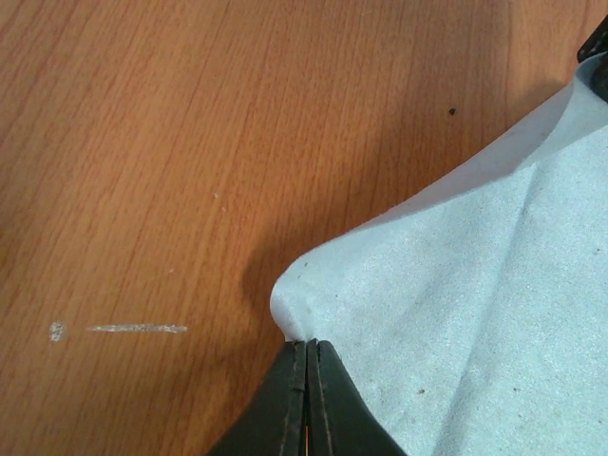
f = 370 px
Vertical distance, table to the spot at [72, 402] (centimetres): 0.0
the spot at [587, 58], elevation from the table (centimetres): 3.6
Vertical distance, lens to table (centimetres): 10.3
